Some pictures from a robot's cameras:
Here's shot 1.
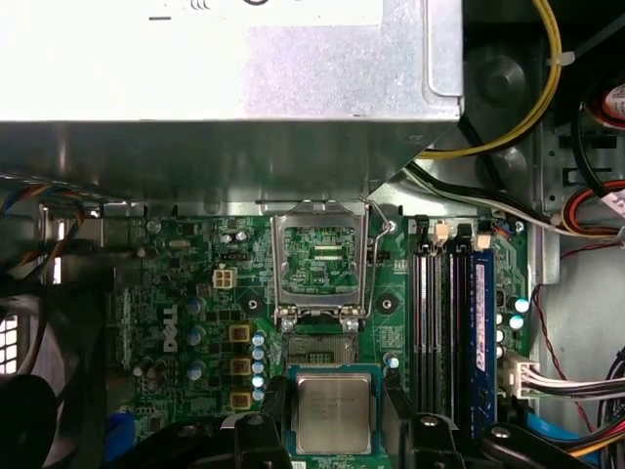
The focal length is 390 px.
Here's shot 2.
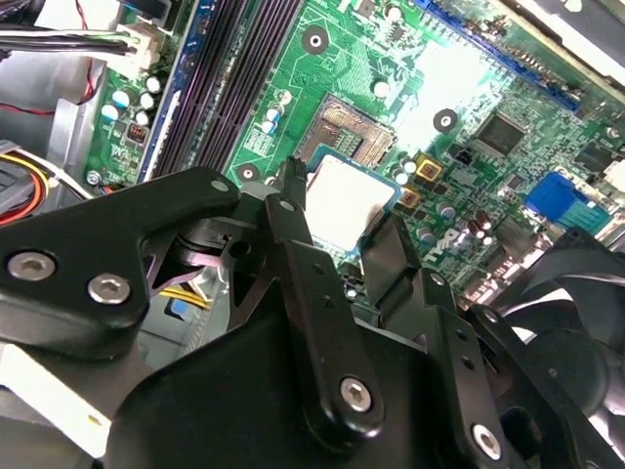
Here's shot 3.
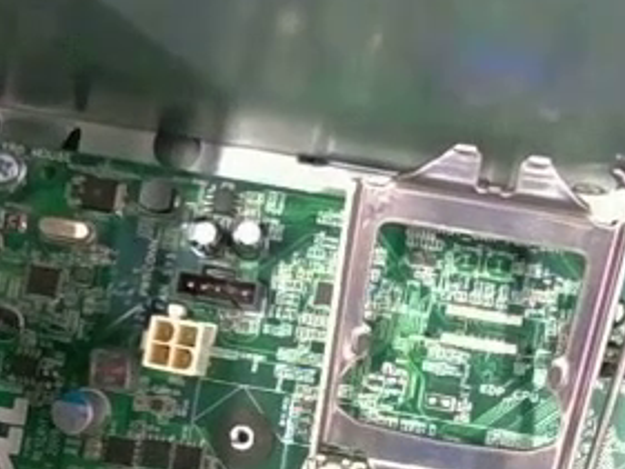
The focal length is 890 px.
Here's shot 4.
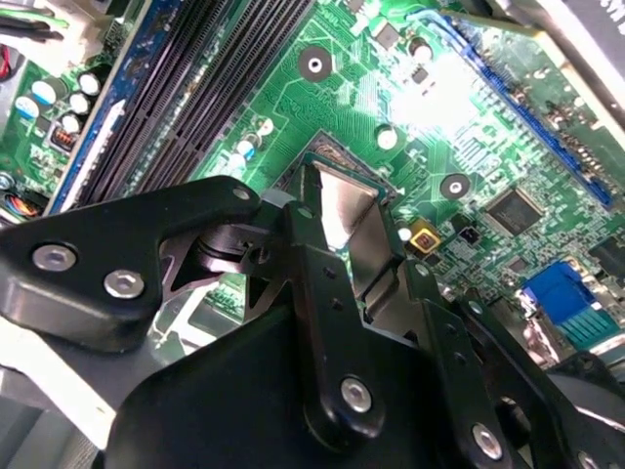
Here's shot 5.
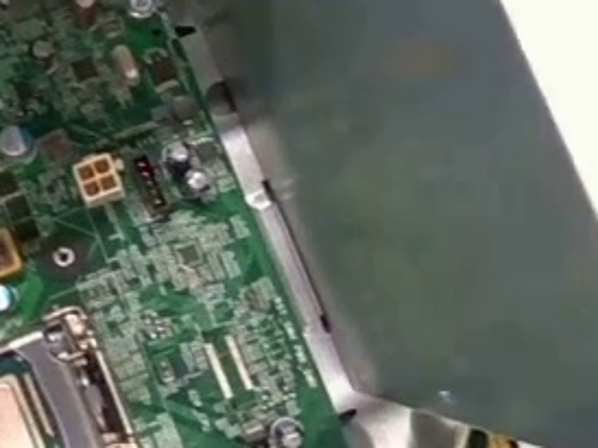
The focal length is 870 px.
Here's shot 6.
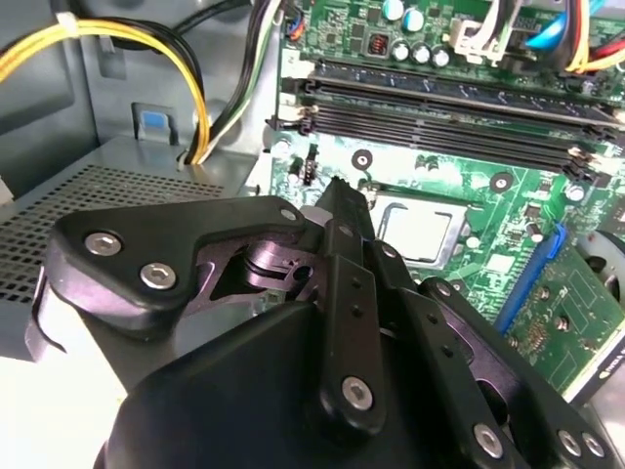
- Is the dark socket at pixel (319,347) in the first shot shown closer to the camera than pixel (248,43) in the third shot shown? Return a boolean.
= false
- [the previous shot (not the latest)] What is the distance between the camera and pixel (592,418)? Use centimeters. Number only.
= 11
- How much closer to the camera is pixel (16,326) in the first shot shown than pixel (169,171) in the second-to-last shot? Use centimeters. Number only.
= 7
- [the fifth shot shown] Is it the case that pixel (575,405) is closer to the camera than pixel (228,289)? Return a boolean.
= true
